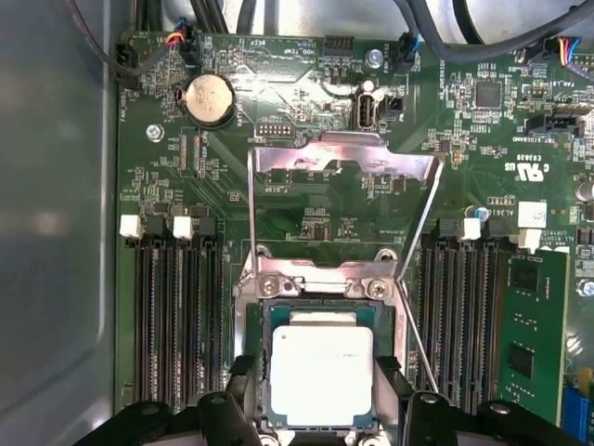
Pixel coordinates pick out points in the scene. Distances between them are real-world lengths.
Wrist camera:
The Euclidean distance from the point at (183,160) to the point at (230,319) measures 7.2 cm.
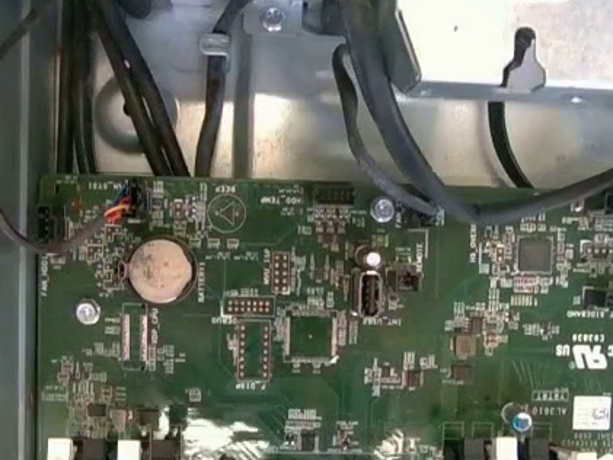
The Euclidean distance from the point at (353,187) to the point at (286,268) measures 3.4 cm.
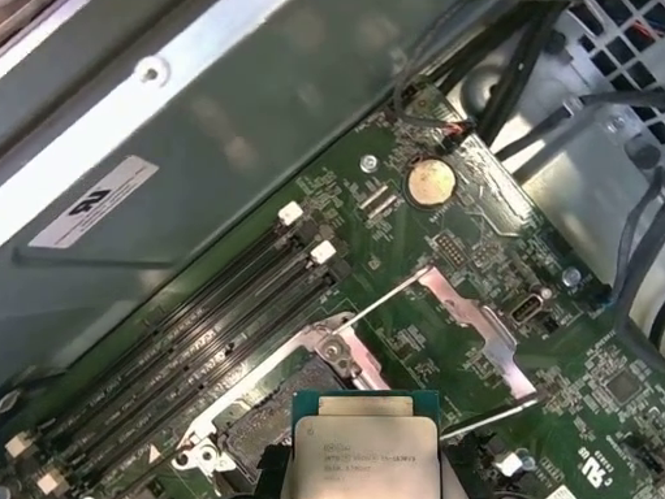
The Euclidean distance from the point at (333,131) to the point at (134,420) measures 15.2 cm.
